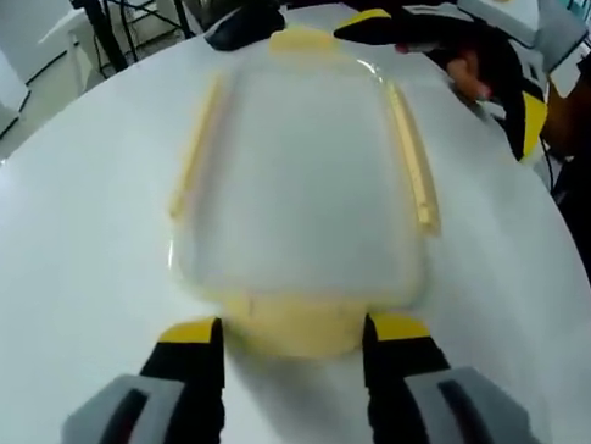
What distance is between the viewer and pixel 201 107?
0.193 metres

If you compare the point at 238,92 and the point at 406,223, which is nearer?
the point at 406,223

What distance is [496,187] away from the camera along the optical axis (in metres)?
0.156

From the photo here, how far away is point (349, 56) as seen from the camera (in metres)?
0.216

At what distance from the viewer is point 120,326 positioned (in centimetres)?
12.7

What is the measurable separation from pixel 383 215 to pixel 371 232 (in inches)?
0.56

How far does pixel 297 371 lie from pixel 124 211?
157 mm

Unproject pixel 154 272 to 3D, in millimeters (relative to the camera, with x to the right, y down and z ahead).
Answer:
(-88, 33, 141)

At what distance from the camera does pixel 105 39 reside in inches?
12.31

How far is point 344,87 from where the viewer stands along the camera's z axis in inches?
7.72

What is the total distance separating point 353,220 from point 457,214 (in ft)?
0.247

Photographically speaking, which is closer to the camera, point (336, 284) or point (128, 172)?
point (336, 284)

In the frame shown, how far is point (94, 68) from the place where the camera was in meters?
1.522

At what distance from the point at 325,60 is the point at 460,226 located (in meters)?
0.192

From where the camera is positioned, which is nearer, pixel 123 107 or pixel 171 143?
pixel 171 143

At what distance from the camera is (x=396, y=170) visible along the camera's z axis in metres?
0.162

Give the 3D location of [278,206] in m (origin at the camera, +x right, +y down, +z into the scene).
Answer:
(-0.010, -0.009, 0.155)
